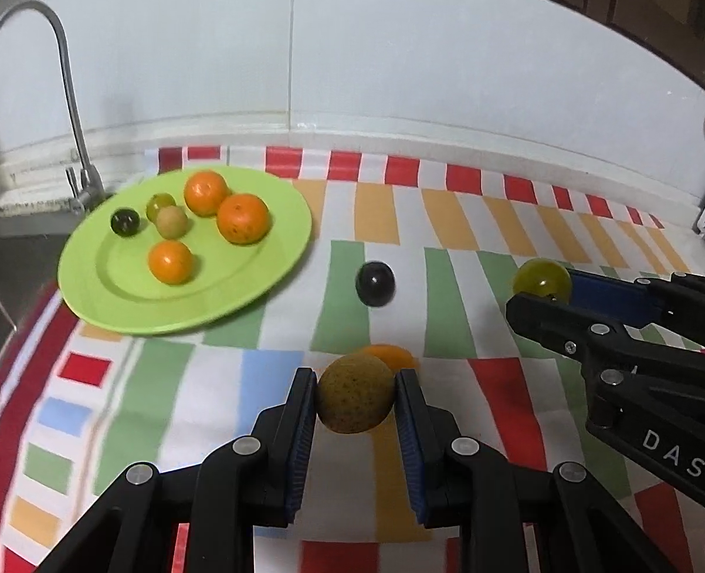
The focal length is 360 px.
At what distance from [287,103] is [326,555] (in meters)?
0.403

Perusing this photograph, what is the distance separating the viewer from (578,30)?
10.91 inches

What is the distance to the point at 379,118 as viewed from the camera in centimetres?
37.6

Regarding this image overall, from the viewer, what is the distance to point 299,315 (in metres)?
0.234

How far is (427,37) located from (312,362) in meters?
0.338

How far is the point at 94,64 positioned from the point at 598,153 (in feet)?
2.185

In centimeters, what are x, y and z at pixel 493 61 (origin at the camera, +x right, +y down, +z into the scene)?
(15.6, -25.0, 32.1)

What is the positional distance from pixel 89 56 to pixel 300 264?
38.5 cm

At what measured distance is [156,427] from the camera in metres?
0.165

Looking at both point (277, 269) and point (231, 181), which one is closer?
point (277, 269)

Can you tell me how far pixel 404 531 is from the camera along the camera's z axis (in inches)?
5.50

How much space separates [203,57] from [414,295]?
335 millimetres

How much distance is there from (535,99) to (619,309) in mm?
334

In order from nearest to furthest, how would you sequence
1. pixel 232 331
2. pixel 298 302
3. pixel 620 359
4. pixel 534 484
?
pixel 534 484
pixel 620 359
pixel 232 331
pixel 298 302

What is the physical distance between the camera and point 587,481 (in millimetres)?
57

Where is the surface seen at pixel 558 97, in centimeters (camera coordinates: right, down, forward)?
(24.9, -23.0, 34.2)

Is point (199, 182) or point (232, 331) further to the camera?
point (199, 182)

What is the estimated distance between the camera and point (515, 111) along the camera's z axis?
362 mm

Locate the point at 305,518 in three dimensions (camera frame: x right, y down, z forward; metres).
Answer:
(-0.022, 0.108, 0.142)

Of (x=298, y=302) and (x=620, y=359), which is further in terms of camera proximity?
(x=298, y=302)

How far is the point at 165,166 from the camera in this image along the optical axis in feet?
1.214

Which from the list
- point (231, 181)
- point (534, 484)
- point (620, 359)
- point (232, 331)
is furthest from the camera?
point (231, 181)

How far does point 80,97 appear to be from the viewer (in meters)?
0.317
